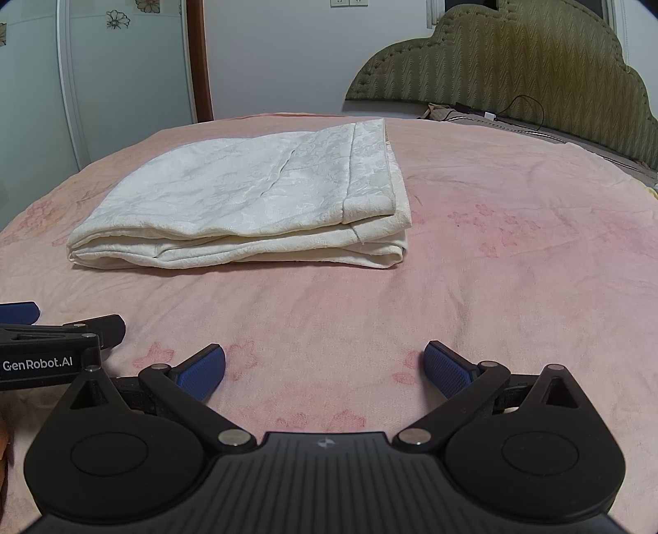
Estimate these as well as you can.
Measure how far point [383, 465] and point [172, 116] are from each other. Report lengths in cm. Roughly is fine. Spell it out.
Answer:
one hundred sixty-seven centimetres
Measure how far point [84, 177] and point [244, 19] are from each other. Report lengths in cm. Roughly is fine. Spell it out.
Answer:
one hundred thirty-five centimetres
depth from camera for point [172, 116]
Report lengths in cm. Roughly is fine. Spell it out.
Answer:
one hundred twenty-six centimetres
